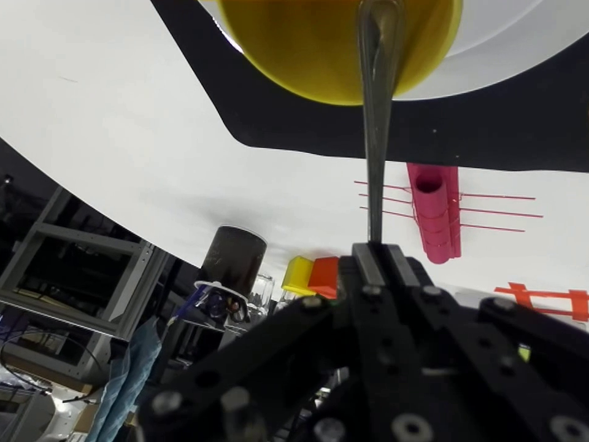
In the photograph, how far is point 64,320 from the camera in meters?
1.47

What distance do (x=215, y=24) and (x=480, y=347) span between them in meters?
0.29

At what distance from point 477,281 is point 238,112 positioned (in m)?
0.40

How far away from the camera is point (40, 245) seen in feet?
8.32

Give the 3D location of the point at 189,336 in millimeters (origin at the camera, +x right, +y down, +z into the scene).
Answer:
(-1262, 1397, 5074)

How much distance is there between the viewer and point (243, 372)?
0.306ft

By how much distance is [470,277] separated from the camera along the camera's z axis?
22.51 inches

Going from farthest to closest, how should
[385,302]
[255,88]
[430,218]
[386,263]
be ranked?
1. [430,218]
2. [255,88]
3. [386,263]
4. [385,302]

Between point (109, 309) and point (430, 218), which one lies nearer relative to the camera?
point (430, 218)

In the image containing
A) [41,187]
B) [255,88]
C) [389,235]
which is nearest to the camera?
[255,88]

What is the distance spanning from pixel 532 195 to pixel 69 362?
2.28 m

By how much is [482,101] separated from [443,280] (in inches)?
14.49

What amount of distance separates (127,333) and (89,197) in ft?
2.53

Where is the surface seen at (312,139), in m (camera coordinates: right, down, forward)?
(0.017, -0.076, 0.393)

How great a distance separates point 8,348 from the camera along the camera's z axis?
2.08 m

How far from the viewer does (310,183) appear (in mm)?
473

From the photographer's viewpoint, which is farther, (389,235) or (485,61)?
(389,235)

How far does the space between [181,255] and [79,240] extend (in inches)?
71.05

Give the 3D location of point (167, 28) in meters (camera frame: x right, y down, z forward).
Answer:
(-0.099, -0.149, 0.326)

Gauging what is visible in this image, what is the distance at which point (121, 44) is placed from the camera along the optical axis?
35.9 centimetres

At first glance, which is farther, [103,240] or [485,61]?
[103,240]

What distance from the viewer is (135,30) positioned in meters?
0.34

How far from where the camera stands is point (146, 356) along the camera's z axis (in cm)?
150.6
